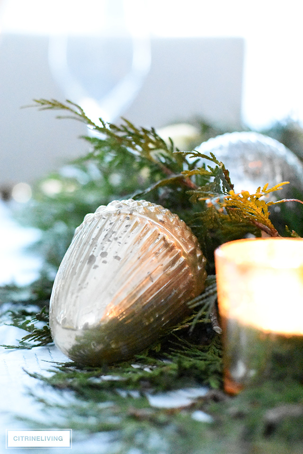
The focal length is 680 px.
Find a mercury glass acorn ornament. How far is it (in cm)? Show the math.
Position in the image: (123, 281)
Edge pixels: (68, 355), (176, 215)
Span in pixels = √((176 − 68)² + (355 − 215)²) = 177 px
Real span ≈ 8.8 cm
Distance from the camera = focal length × real span / span in pixels = 680 × 8.8 / 177 = 33.8 cm
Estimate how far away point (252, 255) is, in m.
0.33
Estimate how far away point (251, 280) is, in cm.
28.4
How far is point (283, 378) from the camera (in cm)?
28.4
